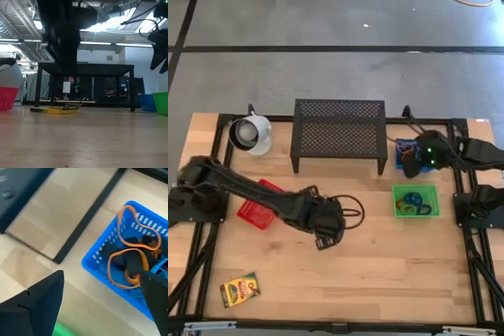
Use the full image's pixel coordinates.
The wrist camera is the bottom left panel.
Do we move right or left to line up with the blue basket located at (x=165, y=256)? Right.
